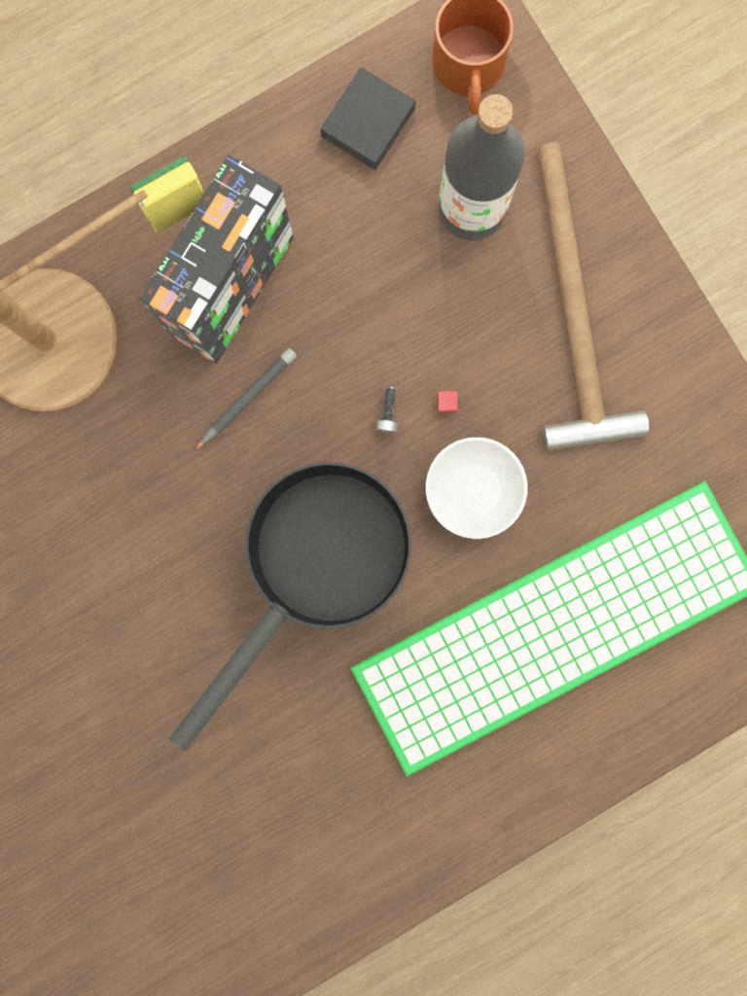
**Identify the one closer to the camera: the surface at (561, 58) or the hammer at (578, 324).**
the hammer at (578, 324)

**Can you tell how far the bowl at (477, 487) is from the camera? Round it. Don't use digits.**
five feet

**Distance of the pot at (313, 564) from the lens? Round it. Don't use digits.**
five feet

**Could you tell me how far apart the hammer at (578, 324) and the box at (368, 119) really are? Round it. Don't use digits.**
one foot

**From the camera, how far is the box at (368, 119)? Round it. Don't use digits.**
five feet

**What's the distance between the surface at (561, 58) and the pot at (313, 564)? Round it. Don't use digits.**
five feet

